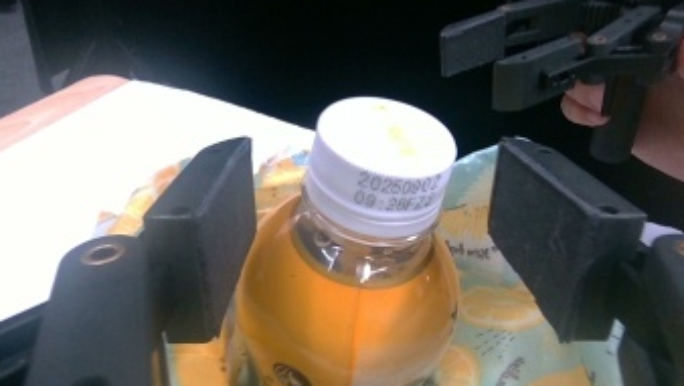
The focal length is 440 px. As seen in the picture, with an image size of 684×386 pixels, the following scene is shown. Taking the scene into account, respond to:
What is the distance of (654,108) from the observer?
0.26 metres

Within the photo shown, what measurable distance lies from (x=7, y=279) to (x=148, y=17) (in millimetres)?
1190

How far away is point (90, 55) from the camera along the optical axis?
1251mm

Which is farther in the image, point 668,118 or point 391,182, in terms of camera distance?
point 668,118

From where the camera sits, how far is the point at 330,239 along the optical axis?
0.10 m

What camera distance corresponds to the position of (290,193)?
19.2 cm

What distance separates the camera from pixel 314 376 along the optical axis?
0.10m

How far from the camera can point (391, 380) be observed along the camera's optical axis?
101mm

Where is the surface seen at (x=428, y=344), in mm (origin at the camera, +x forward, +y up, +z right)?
(103, -35, 20)

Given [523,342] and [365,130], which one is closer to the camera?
[365,130]

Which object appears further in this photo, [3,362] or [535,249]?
[535,249]

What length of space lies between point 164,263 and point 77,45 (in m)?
1.44

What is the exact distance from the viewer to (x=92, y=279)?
64mm

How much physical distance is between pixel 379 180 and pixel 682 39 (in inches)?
7.49

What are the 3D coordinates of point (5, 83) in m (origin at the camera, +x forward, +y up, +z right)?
(1.563, 0.392, -1.208)

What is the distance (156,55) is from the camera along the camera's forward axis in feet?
4.25

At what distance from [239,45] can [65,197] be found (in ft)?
3.04

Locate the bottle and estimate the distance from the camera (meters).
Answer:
(361, 283), 0.097 meters
